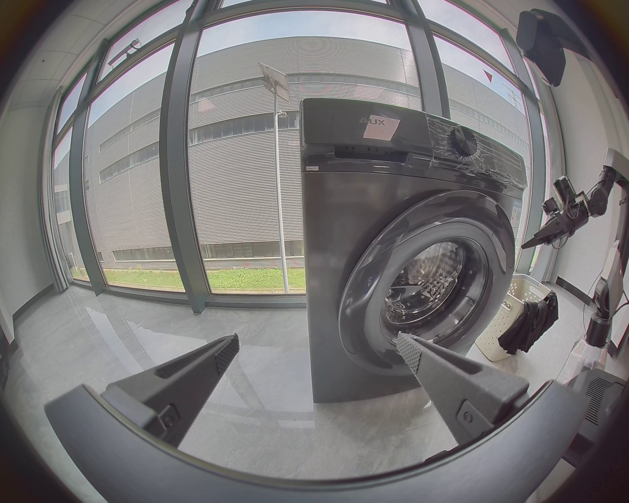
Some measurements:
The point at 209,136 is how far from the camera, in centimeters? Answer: Approximately 73.8 cm.
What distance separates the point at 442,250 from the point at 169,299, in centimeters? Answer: Approximately 155.3 cm.
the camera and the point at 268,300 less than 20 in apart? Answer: No.
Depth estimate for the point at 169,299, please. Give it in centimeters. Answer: Approximately 99.8 cm.
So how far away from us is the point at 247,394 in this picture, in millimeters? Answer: Approximately 495 mm.
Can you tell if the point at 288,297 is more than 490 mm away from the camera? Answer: Yes.
